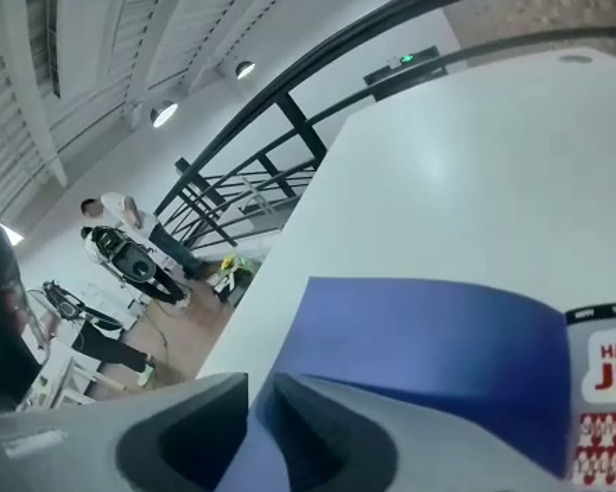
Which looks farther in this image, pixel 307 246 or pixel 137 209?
pixel 137 209

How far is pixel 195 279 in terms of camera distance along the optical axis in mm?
2639

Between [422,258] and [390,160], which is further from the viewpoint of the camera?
[390,160]

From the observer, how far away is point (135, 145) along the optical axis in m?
3.25

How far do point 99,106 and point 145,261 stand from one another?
10.037 ft

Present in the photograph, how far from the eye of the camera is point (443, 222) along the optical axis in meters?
0.16

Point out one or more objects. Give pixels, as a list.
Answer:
- blue cover (442, 344)

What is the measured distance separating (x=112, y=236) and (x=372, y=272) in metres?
2.39

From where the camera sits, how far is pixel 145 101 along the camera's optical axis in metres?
3.32

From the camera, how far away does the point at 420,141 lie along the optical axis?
10.06 inches

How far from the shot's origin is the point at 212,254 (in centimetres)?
242.1

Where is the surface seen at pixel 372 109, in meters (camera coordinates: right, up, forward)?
(0.156, 0.310, 0.451)

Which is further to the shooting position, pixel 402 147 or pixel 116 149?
pixel 116 149

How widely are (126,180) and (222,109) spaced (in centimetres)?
311.8

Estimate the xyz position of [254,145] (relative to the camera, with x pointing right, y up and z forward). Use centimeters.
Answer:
(-136.0, 274.8, 538.9)

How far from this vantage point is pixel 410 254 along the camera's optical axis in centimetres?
15.7

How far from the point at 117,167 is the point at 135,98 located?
4.505ft

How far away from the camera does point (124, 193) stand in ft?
10.21
